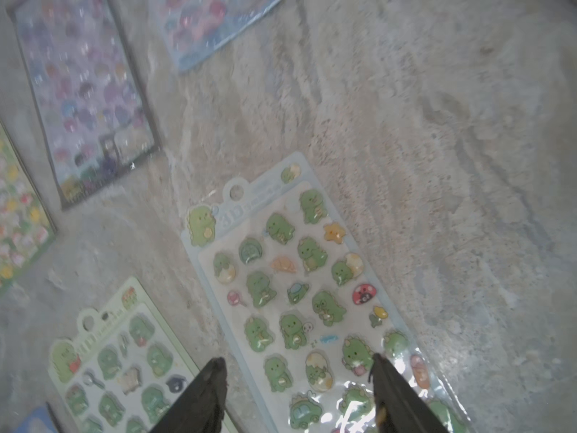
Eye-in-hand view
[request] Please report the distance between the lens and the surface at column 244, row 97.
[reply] 16.9 centimetres
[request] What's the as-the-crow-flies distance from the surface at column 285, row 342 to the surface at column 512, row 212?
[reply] 13.9 centimetres
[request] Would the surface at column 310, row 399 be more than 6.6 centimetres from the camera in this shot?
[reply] yes
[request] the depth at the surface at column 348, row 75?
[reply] 15.4 centimetres
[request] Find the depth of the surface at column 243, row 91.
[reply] 17.0 centimetres
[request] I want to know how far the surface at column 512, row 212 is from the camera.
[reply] 12.2 centimetres
